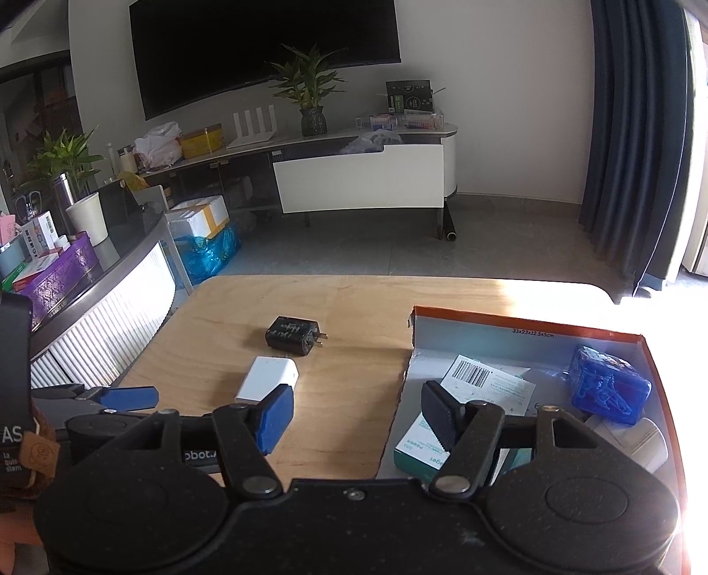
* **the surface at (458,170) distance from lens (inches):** 54.5
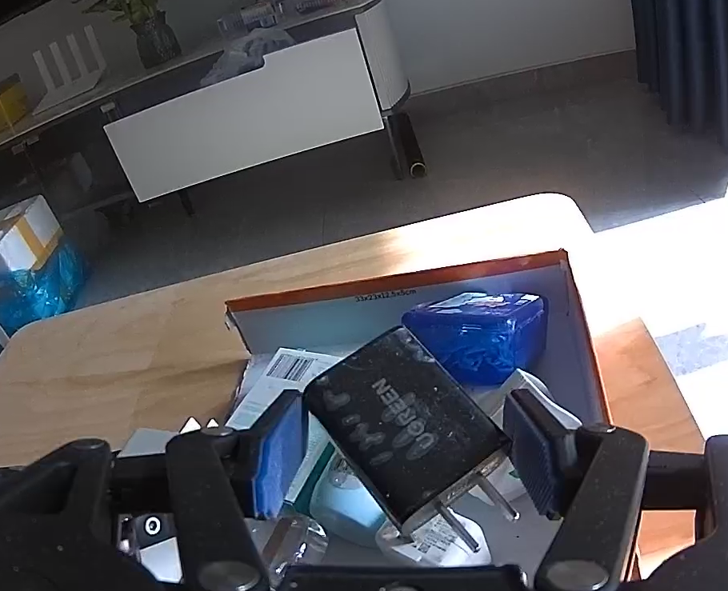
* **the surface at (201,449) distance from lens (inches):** 3.7
